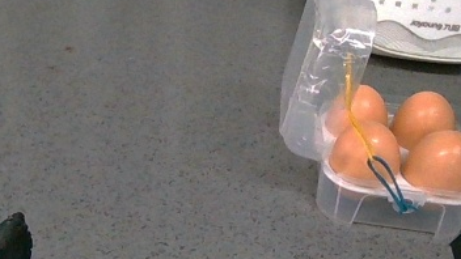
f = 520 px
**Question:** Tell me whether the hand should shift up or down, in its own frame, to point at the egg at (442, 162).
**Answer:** down

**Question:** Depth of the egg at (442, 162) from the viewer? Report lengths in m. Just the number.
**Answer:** 0.306

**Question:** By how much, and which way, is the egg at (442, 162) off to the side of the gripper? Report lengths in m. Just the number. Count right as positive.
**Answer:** +0.136

